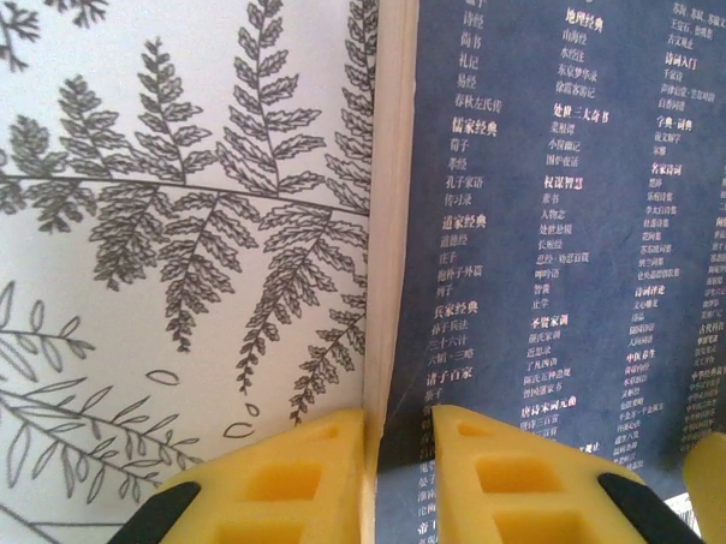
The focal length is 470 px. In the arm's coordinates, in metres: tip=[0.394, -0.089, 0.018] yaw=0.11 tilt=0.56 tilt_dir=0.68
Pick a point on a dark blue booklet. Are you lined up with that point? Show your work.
Dark blue booklet: at (585, 297)
Going straight down, the gripper lands at: (397, 427)
Gap right in the image ≈ 0.047 m
Gap up in the image ≈ 0.022 m
Image right, in the arm's axes = (cos(yaw), sin(yaw)) = (cos(0.11), sin(0.11)) = (0.994, 0.110)
Image up, in the arm's axes = (-sin(yaw), cos(yaw)) = (-0.110, 0.994)
Move = gap right × image right + gap up × image up = 0.047 × (0.994, 0.110) + 0.022 × (-0.110, 0.994) = (0.044, 0.027) m
Goal = tip + move = (0.394, -0.089) + (0.044, 0.027) = (0.438, -0.062) m
Length of the move = √(0.044² + 0.027²) = 0.052 m
Lined up (within 0.02 m)? 0.052 ≥ 0.02, so no
